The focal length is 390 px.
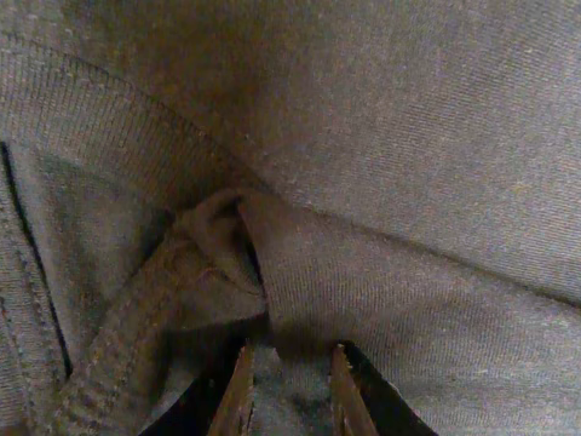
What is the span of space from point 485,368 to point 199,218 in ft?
0.249

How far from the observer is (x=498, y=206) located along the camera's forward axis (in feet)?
0.289

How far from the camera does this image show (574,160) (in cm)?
8.8

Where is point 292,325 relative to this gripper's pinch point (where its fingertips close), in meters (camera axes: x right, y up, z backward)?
(0.000, 0.010, 0.008)

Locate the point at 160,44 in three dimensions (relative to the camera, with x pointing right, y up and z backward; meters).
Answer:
(-0.026, 0.034, -0.078)

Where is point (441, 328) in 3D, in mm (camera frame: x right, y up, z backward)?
(35, -26, -90)

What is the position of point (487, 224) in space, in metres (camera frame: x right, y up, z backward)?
(0.045, -0.002, -0.089)

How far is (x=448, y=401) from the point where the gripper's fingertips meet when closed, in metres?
0.041

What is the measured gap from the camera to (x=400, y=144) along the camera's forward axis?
0.272ft

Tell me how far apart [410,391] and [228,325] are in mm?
48

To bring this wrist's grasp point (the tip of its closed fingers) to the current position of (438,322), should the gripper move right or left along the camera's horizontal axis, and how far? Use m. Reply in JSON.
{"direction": "right", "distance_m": 0.034}

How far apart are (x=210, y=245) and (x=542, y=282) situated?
79 mm

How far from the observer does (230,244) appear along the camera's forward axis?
8.3cm

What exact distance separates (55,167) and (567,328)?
12.1 cm

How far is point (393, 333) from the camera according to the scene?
0.294 feet

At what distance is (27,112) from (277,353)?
7.2 cm

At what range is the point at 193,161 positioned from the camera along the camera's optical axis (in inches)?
3.24

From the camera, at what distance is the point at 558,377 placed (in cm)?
9.6

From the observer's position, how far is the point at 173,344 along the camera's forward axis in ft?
0.288

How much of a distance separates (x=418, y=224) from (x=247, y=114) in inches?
1.75

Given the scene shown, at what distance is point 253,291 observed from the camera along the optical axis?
8.4cm
